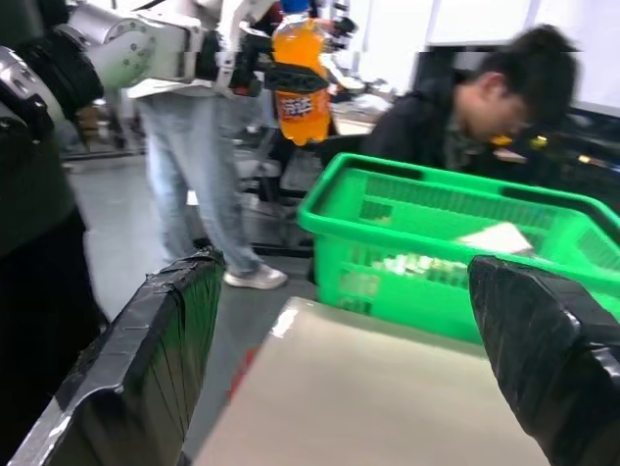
From the viewpoint of this photo, point column 167, row 317 is 7cm away.
From the viewpoint of this photo, point column 508, row 126 is 91cm away.
From the viewpoint of this photo, point column 302, row 95 is 45cm away.
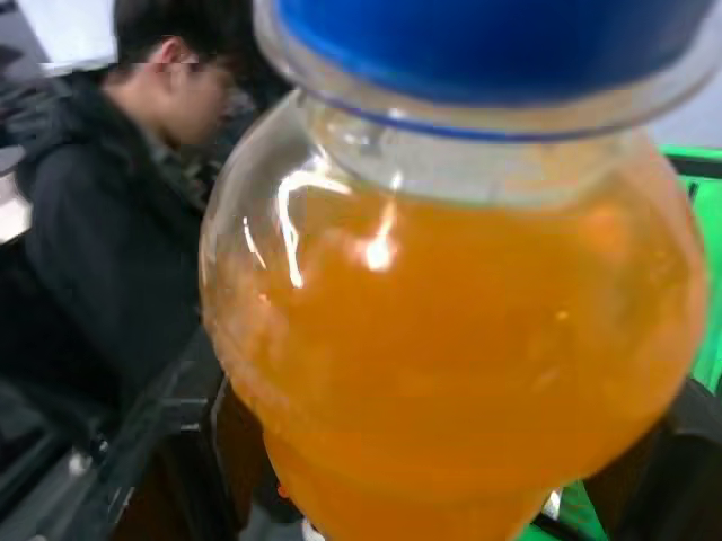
From the viewpoint of this photo, point column 195, row 367 is 7cm away.
From the viewpoint of this photo, point column 191, row 401 is 6cm away.
From the viewpoint of this photo, point column 219, row 471 is 6cm away.
